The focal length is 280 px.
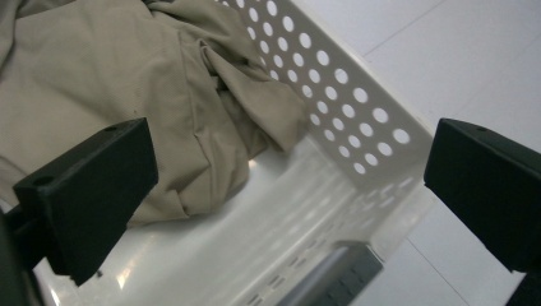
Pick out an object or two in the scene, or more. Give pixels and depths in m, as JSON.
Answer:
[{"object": "basket", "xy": [357, 120], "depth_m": 0.159}]

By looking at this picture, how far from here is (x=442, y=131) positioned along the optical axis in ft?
0.266

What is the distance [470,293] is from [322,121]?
152 millimetres

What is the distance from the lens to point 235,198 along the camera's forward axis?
185 mm

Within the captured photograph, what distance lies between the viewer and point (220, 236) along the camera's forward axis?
0.176m

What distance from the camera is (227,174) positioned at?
16.7 centimetres

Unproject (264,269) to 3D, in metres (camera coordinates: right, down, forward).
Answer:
(-0.003, 0.073, 0.172)

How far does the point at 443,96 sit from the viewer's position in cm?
23.9

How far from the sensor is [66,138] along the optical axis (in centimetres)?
15.3

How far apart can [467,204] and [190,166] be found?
129 mm

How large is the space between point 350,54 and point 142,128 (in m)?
0.108

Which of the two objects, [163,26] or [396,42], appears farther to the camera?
[396,42]

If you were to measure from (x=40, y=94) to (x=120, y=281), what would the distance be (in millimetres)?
125

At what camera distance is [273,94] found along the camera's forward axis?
0.605ft

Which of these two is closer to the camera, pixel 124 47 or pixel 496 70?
pixel 124 47

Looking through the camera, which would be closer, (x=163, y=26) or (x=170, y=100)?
(x=170, y=100)

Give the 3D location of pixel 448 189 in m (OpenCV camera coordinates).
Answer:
(0.052, 0.011, 0.080)

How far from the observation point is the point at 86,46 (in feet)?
0.549
